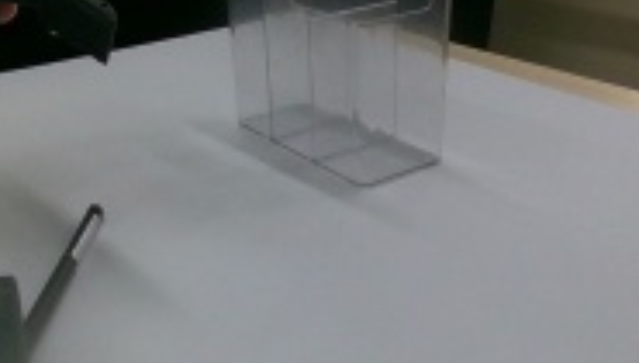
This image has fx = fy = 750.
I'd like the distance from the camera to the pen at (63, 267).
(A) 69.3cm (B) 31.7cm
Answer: (B) 31.7cm
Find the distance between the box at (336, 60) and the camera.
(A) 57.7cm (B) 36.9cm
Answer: (B) 36.9cm
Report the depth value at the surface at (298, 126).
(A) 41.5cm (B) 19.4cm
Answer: (A) 41.5cm
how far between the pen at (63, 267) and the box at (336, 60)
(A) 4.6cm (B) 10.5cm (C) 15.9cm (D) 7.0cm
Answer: (C) 15.9cm
